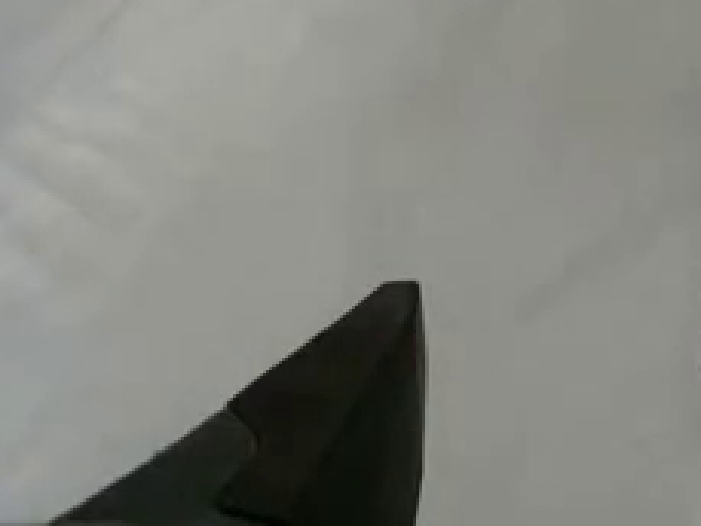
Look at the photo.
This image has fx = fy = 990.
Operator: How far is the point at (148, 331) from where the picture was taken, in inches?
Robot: The point at (148, 331) is at a depth of 16.2 inches.
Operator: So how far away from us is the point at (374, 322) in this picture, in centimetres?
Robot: Looking through the camera, the point at (374, 322) is about 9.6 centimetres away.
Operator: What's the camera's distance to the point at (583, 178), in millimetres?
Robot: The point at (583, 178) lies at roughly 549 millimetres from the camera.
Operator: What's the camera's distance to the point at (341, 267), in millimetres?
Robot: From the lens, the point at (341, 267) is about 458 millimetres away.
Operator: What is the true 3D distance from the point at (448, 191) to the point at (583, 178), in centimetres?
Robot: From the point at (448, 191) to the point at (583, 178) it is 9.4 centimetres.
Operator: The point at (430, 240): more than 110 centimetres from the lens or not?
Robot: nope
